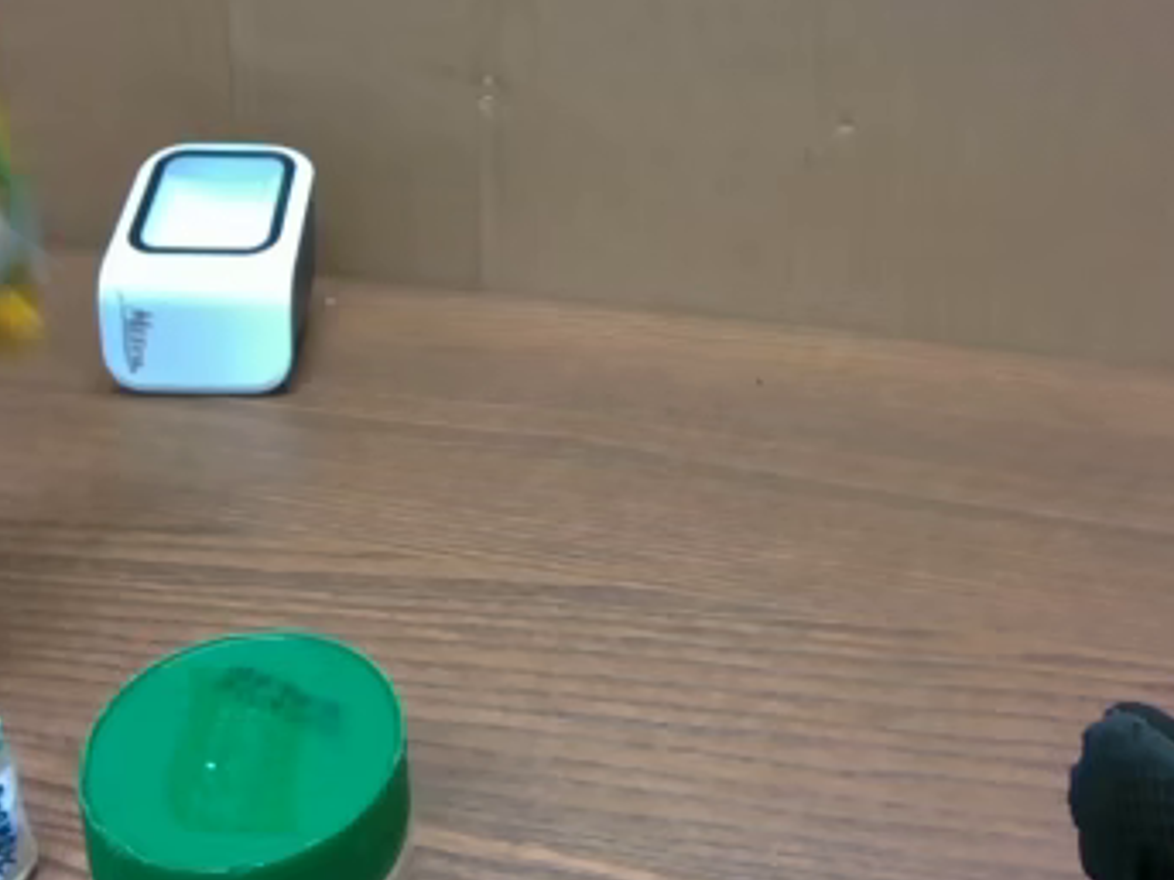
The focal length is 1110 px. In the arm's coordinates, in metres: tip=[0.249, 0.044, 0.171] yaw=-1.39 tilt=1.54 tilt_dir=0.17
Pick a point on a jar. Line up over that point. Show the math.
Jar: at (241, 775)
Where the gripper would land: below the picture
Offset right in the picture ≈ -0.057 m
Offset up in the picture ≈ 0.086 m
Picture right, in the arm's axes = (cos(yaw), sin(yaw)) = (cos(-1.39), sin(-1.39)) = (0.180, -0.984)
Picture up, in the arm's axes = (-sin(yaw), cos(yaw)) = (0.984, 0.180)
Move = offset right * picture right + offset up * picture up = -0.057 * (0.180, -0.984) + 0.086 * (0.984, 0.180) = (0.074, 0.072) m
Goal = tip + move = (0.249, 0.044) + (0.074, 0.072) = (0.323, 0.116) m
Length of the move = sqrt(0.074^2 + 0.072^2) = 0.103 m
Lined up already (within 0.02 m)? 0.103 >= 0.02, so no
